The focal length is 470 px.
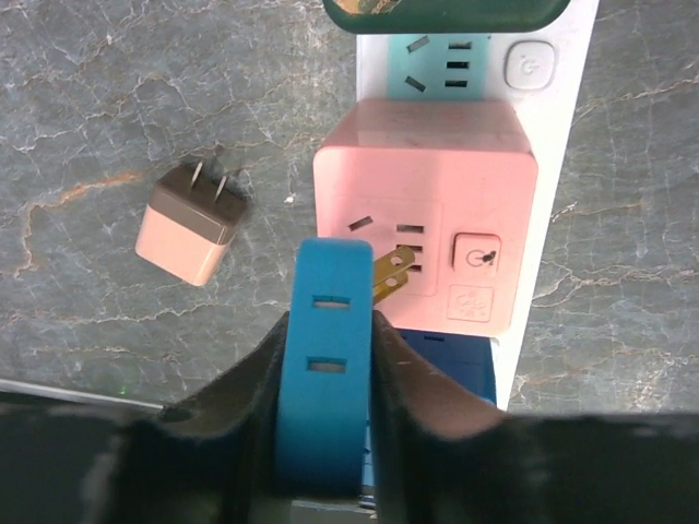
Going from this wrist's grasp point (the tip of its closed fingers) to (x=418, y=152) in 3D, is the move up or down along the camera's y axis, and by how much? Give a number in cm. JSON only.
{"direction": "up", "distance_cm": 4.7}

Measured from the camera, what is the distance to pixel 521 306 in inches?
8.36

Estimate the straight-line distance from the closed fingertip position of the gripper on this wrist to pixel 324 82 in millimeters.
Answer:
110

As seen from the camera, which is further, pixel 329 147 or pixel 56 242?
pixel 56 242

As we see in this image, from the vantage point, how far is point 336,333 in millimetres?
97

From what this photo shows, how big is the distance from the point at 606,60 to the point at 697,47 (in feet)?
0.101

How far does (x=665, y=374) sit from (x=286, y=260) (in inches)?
8.28

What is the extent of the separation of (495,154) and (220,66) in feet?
0.461

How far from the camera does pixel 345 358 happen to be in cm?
9.4

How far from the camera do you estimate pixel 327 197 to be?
13.2cm

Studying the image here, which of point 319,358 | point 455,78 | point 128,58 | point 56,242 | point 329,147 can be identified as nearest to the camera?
point 319,358

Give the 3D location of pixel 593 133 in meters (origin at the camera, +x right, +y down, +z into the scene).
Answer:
(0.101, -0.053, 0.198)

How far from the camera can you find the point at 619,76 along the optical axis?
7.32 inches

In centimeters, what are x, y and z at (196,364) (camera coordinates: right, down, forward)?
(-9.9, 6.6, 30.0)

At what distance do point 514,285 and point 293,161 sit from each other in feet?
0.414

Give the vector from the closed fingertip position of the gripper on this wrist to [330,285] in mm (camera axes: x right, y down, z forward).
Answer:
(1, -14, -46)

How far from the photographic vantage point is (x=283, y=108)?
0.211 meters

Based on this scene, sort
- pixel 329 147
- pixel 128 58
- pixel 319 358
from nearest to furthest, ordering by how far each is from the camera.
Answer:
pixel 319 358 < pixel 329 147 < pixel 128 58

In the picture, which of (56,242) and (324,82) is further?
(56,242)

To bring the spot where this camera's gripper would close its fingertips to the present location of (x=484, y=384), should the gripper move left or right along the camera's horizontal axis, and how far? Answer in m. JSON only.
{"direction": "right", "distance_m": 0.053}

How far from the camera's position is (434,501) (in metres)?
0.054

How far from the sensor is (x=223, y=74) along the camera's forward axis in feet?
0.680

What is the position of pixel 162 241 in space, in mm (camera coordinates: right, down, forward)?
(-90, -10, 224)

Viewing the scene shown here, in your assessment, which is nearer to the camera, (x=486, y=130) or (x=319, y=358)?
(x=319, y=358)

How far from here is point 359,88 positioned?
175mm

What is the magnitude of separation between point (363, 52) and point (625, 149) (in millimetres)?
118

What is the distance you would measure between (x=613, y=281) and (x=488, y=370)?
0.328 ft
